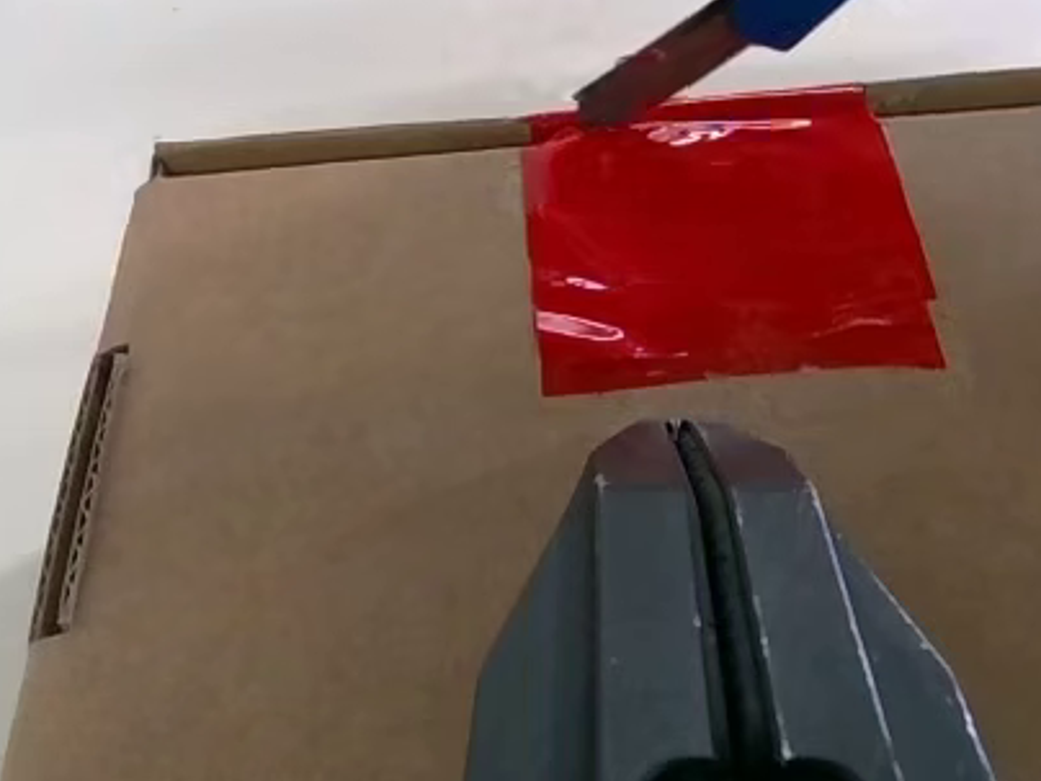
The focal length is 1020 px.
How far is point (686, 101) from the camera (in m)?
0.139
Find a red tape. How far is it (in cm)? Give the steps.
Position in the image: (727, 235)
Endpoints: (529, 254), (914, 226)
Size in pixels = sqrt((914 - 529)**2 + (254 - 226)**2) = 386 px
True size ~ 4.9 cm
Distance from the camera = focal length * true size / size in pixels = 1020 * 4.9 / 386 = 12.9 cm
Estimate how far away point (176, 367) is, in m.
0.118
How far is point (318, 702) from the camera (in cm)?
9.5
